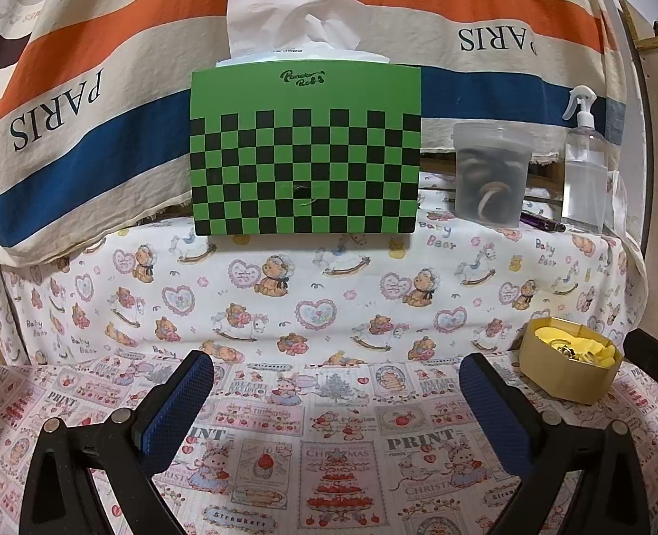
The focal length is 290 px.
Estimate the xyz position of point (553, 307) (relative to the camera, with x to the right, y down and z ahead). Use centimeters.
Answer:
(26.6, 4.7, 26.9)

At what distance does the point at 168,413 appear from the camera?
6.9 cm

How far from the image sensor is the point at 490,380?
0.263ft

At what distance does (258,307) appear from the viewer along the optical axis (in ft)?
0.830

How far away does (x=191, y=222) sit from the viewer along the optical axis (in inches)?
9.94

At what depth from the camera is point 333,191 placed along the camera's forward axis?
0.669 feet

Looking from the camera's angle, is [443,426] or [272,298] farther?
[272,298]

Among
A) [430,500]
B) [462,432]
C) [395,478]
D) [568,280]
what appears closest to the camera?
[430,500]

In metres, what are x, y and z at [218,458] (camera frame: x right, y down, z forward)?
(-0.078, 0.133, 0.161)

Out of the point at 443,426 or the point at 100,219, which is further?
the point at 100,219

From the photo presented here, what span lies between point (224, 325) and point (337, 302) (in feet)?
0.353

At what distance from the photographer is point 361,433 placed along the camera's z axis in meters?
0.195

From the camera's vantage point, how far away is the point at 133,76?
0.573 ft

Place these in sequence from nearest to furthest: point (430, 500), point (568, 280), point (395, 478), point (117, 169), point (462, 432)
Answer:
point (430, 500), point (395, 478), point (462, 432), point (117, 169), point (568, 280)

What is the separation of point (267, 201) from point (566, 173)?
0.381m

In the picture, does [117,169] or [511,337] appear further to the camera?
[511,337]

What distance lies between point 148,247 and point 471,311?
31.9 centimetres

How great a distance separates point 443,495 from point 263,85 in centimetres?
30.2

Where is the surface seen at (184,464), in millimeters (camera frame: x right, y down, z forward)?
(-101, 136, 149)

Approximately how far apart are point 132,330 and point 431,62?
0.453 meters

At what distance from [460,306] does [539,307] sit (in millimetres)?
114

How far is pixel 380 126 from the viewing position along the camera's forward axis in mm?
187

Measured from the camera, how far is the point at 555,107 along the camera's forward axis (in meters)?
0.261
